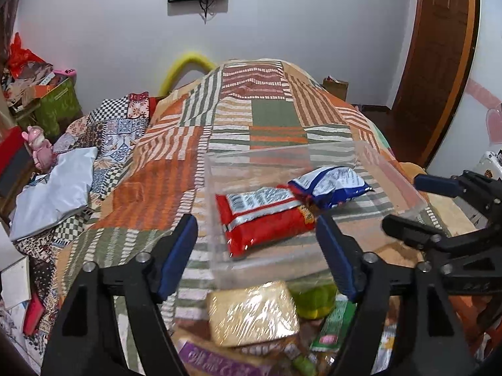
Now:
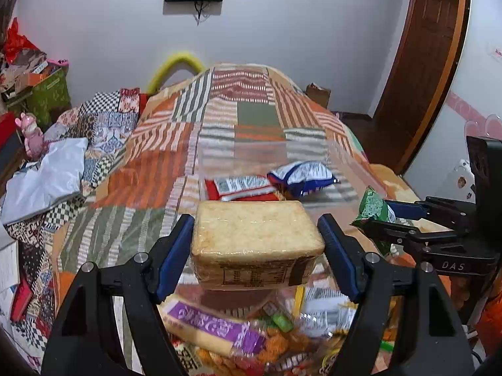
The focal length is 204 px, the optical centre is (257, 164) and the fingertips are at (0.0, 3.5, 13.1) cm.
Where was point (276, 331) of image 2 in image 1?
out of view
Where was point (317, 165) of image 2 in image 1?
[347, 171]
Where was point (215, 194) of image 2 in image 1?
[228, 213]
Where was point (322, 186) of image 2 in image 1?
[353, 196]
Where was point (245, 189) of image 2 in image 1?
[263, 205]
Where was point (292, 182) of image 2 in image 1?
[319, 193]
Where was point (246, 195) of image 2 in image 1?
[265, 212]
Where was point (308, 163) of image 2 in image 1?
[336, 168]
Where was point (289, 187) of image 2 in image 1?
[315, 200]
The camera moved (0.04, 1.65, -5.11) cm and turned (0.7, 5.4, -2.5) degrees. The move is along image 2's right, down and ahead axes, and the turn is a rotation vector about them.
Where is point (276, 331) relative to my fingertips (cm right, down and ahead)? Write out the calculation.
Match in image 1: out of view, so can't triangulate
Depth by eye ≈ 14.5 cm
Right of the camera ≈ 1.8 cm
Down from the camera ≈ 16.1 cm
From the fingertips = (right, down, depth) − fingertips = (1.8, 16.1, 14.5) − (0.0, 3.5, 13.1) = (1.8, 12.6, 1.4) cm
Is that point where the fingertips would close? no
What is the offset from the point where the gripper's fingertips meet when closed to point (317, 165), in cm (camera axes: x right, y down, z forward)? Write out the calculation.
Match in image 1: (347, 171)
Lens distortion: small
Corrected for the turn = (347, 171) rotated by (-0.7, -5.4, 2.5) degrees = (325, 177)
Disparity in y = 177 − 165 = 12 px
Pixels from centre = 177 − 164 = 13 px
Depth = (focal length × move down − pixels from centre × move ahead) ÷ disparity = (204 × 1.65 − 13 × (-5.11)) ÷ 12 = (336.6 − (-66.43)) ÷ 12 = 403.03 ÷ 12 = 33.6 cm
Right of the camera ≈ 10.2 cm
Down from the camera ≈ 0.2 cm
From the fingertips = (right, down, depth) − fingertips = (10.2, 0.2, 33.6) − (0.0, 3.5, 13.1) = (10.2, -3.3, 20.5) cm
Is that point where the fingertips would close? no
